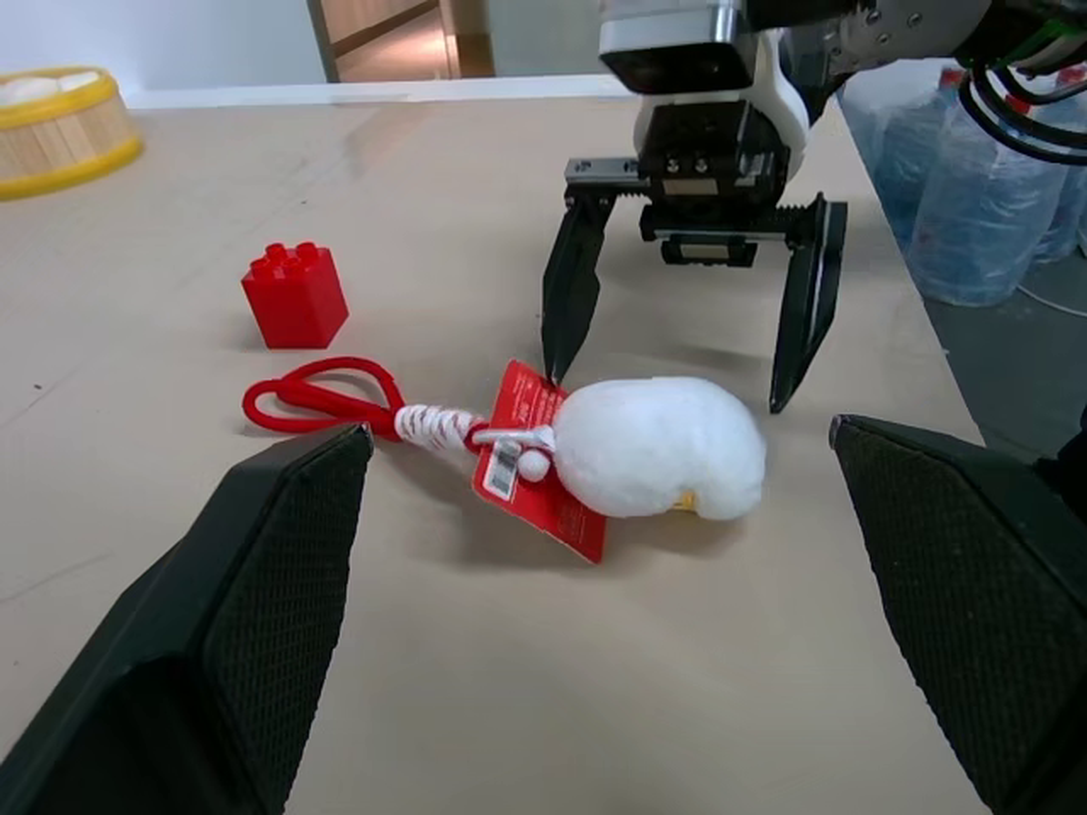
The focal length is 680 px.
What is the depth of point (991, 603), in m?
0.067
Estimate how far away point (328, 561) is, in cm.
8.3
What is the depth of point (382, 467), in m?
0.248
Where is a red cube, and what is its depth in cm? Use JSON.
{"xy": [292, 292], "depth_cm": 29.3}
